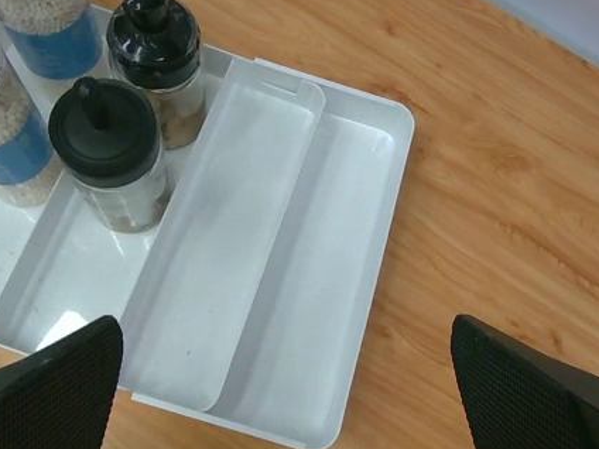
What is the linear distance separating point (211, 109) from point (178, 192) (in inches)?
2.89

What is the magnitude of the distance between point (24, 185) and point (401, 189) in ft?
0.946

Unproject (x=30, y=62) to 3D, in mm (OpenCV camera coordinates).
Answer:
(-190, -114, 388)

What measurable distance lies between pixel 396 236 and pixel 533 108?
0.187 metres

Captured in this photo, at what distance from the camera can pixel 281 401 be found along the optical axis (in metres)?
0.388

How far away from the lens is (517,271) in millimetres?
449

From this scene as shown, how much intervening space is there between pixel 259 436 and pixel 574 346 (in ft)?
0.869

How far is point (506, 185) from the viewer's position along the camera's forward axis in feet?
1.558

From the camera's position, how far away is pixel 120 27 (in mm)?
340

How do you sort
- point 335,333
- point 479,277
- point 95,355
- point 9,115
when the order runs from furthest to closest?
point 479,277
point 335,333
point 9,115
point 95,355

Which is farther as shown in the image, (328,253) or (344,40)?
(344,40)

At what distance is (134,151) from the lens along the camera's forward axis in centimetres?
31.9

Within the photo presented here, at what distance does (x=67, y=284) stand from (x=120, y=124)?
14.2 cm

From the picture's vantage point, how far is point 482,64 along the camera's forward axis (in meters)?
0.514

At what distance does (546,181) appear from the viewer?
48.2 centimetres

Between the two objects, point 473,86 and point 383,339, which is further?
point 473,86

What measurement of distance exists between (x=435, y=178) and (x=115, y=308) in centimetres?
27.9

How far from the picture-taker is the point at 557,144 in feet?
1.627

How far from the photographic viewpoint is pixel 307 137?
0.458 metres

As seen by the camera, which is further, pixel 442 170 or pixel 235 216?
pixel 442 170

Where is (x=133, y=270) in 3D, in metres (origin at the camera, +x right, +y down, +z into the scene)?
(-0.123, 0.034, 0.405)

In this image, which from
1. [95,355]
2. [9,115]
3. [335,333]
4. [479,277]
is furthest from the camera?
[479,277]

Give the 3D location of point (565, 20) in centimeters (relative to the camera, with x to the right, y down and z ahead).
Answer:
(25.6, -19.6, 53.7)
